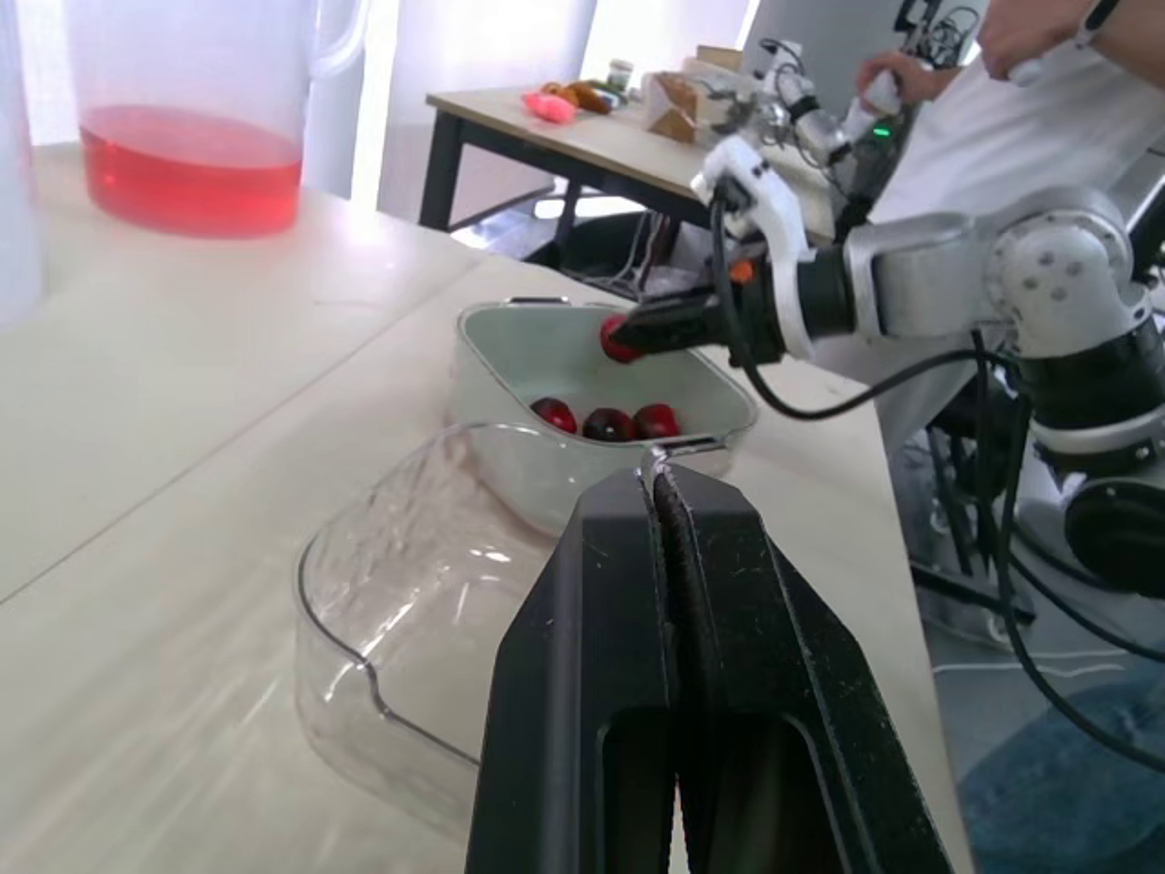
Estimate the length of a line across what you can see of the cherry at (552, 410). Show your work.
Actual span ~ 2.5 cm
Opposite edges: (535, 402), (576, 423)
Span in the image = sqrt((576 - 535)**2 + (423 - 402)**2) = 46 px
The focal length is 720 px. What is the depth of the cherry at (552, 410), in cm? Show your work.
Depth = focal length * actual span / span in the image = 720 * 2.5 / 46 = 39.1 cm
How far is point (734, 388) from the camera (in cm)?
39.9
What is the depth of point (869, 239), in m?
0.34
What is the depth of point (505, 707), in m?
0.06
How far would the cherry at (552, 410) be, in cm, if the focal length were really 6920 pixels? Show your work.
Depth = focal length * actual span / span in the image = 6920 * 2.5 / 46 = 376.1 cm
